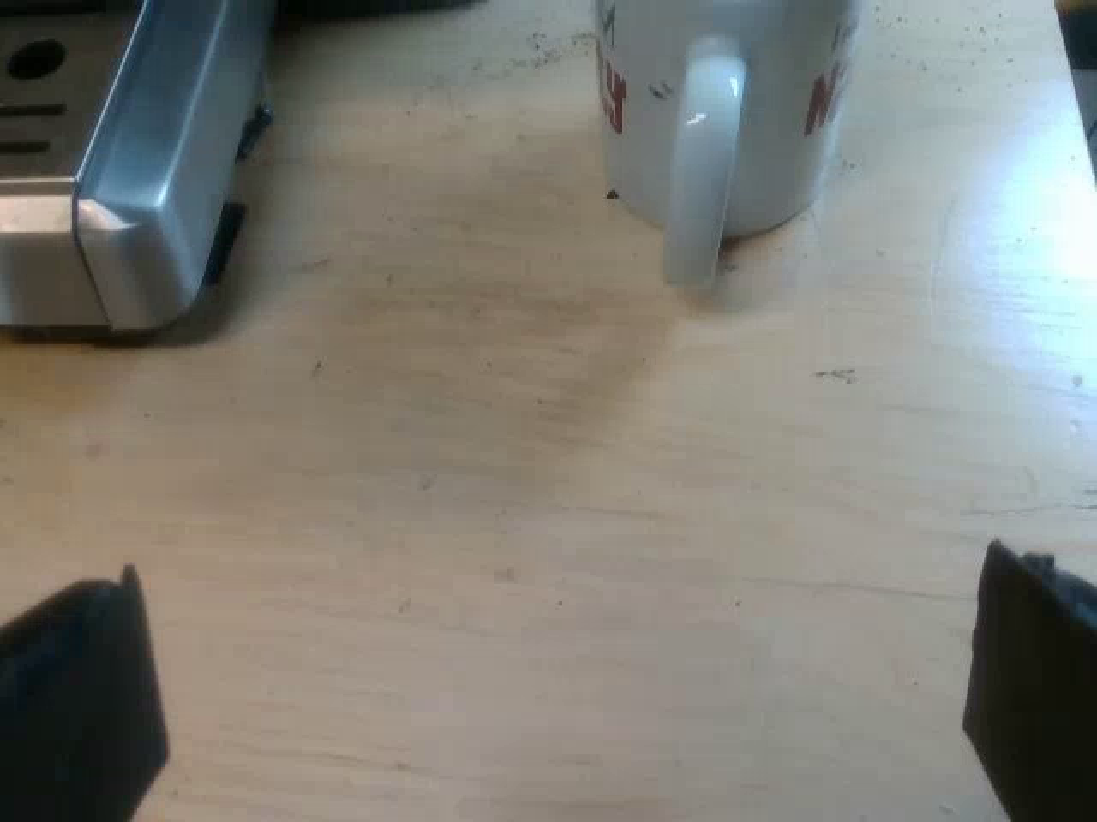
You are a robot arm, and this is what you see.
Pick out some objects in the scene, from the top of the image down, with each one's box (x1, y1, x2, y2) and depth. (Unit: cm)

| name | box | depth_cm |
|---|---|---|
| white mug | [595, 0, 862, 286] | 27.6 |
| silver metal coffee machine | [0, 0, 278, 332] | 32.4 |

